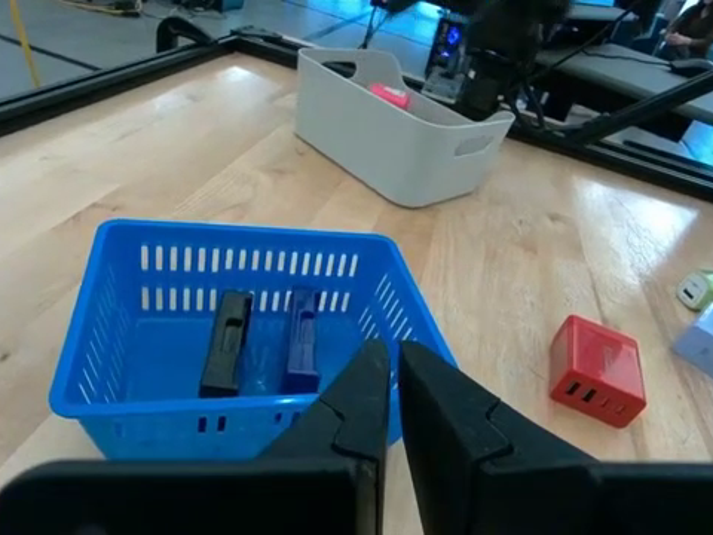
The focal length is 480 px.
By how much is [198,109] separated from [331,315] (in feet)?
1.098

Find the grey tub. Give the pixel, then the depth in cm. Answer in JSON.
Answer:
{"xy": [395, 137], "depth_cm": 40.6}

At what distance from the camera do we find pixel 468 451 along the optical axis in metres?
0.062

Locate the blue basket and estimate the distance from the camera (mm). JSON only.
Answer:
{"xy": [121, 321], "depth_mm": 233}

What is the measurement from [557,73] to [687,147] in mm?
268

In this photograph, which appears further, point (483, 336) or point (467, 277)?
point (467, 277)

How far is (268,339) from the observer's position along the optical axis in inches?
10.60

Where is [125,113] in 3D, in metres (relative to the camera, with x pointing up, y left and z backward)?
(0.151, 0.227, -0.467)

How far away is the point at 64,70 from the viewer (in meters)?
2.722

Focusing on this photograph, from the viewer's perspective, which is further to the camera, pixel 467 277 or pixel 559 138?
pixel 559 138

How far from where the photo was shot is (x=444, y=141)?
1.312 feet

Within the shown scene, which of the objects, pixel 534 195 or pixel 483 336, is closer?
pixel 483 336

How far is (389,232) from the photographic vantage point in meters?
0.402

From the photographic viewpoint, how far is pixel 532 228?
1.537ft

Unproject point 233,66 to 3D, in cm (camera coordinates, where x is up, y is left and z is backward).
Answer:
(27.9, 17.0, -66.4)

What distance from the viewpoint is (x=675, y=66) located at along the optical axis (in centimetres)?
114.1

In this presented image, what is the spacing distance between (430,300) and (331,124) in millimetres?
213

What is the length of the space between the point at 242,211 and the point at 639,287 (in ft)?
1.137

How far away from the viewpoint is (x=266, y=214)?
0.380 m
